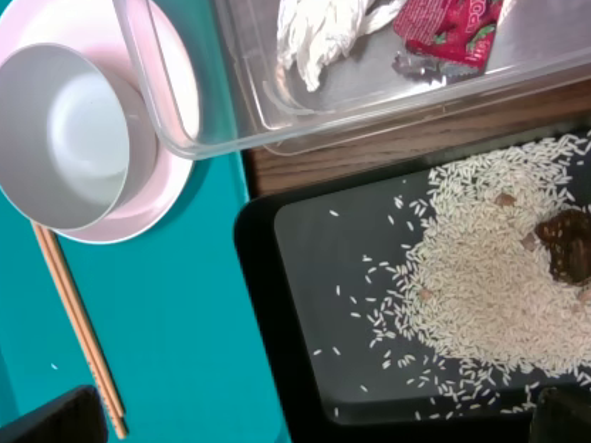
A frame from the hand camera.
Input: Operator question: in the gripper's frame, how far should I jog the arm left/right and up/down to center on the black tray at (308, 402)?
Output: 0.006 metres to the left / 0.170 metres down
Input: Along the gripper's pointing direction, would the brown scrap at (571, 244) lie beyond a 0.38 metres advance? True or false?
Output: false
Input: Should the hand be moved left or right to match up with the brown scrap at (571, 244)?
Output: right
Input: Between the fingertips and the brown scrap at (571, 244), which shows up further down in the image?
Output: the fingertips
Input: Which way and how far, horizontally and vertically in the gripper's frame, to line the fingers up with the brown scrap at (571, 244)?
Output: 0.135 metres to the right / 0.031 metres down
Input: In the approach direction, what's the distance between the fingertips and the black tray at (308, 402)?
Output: approximately 0.182 metres
